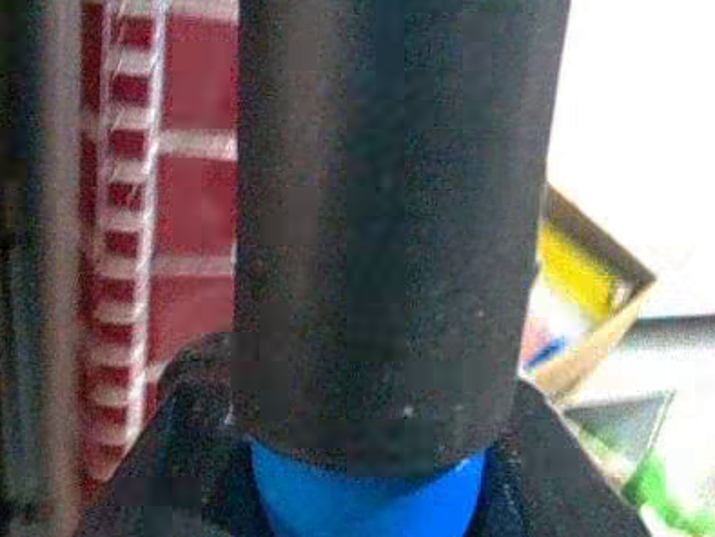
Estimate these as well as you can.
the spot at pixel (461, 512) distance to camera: 0.06 m
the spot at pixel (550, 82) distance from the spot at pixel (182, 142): 0.24 m
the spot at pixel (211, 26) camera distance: 0.28 m
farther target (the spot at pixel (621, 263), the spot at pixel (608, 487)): The spot at pixel (621, 263)
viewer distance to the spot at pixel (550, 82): 0.06 m
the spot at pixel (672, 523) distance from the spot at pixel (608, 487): 0.86 m
